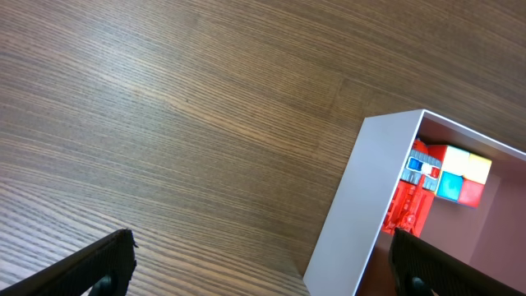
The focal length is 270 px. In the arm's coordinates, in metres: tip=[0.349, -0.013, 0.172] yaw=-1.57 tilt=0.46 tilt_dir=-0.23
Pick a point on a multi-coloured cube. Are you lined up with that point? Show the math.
Multi-coloured cube: pixel (463, 177)
Where the gripper would land: (242, 179)
Error right in the image: about 0.205 m
Error up in the image: about 0.008 m
Image right, in the arm's axes = (cos(yaw), sin(yaw)) = (cos(-1.57), sin(-1.57)) = (0.001, -1.000)
Image up, in the arm's axes = (-sin(yaw), cos(yaw)) = (1.000, 0.001)
Move = error right * image right + error up * image up = 0.205 * (0.001, -1.000) + 0.008 * (1.000, 0.001) = (0.008, -0.205) m
Goal = tip + move = (0.349, -0.013) + (0.008, -0.205) = (0.357, -0.218) m
Distance to move = sqrt(0.008^2 + (-0.205)^2) = 0.205 m
Lined up (within 0.02 m)? 0.205 >= 0.02, so no
